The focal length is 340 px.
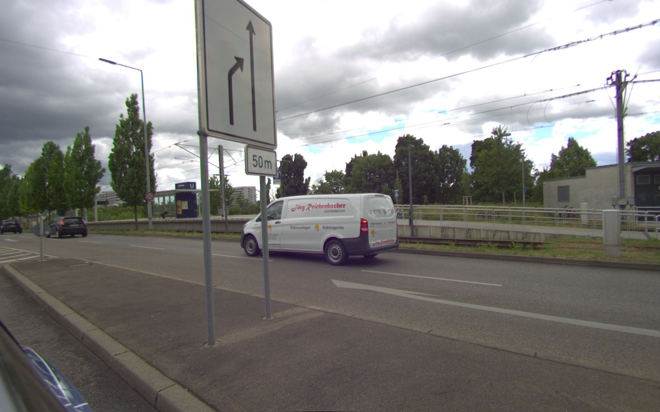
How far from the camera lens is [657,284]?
6.21 metres

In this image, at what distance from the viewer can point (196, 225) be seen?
3047cm

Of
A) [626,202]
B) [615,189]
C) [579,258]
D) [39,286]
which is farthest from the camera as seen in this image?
[615,189]

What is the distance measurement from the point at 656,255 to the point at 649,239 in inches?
162

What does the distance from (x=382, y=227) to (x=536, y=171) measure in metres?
31.5

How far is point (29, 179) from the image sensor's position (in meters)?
42.1

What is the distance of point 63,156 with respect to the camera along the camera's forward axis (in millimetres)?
36060

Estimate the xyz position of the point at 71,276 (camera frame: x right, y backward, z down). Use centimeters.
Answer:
(-547, -740, 150)

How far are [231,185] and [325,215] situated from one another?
46806 mm

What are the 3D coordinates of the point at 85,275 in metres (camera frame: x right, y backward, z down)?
(-5.20, -7.47, 1.49)

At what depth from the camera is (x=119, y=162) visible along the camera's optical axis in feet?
82.5

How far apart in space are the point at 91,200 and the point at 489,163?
123 feet

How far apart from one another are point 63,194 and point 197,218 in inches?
550

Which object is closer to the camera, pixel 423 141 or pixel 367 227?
pixel 367 227

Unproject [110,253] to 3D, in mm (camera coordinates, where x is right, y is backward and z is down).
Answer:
(-8222, -13141, 1801)

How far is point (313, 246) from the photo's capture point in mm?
9375

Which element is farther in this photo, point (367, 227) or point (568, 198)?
point (568, 198)

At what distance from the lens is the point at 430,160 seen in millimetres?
44947

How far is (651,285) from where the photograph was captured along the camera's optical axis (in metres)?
6.03

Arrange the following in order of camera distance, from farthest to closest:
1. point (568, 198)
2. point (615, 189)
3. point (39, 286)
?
1. point (568, 198)
2. point (615, 189)
3. point (39, 286)

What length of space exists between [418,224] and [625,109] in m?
18.0

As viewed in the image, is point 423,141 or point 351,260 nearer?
point 351,260

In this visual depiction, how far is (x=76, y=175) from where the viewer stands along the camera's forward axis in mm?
31762
